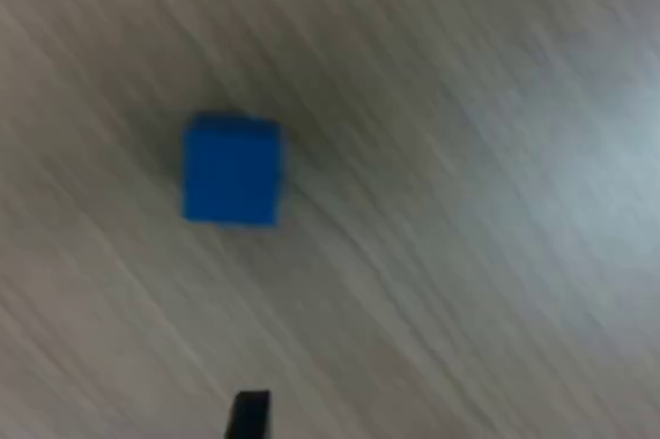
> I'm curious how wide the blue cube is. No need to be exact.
3 cm
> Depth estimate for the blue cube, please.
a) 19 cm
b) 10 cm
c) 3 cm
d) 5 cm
a) 19 cm
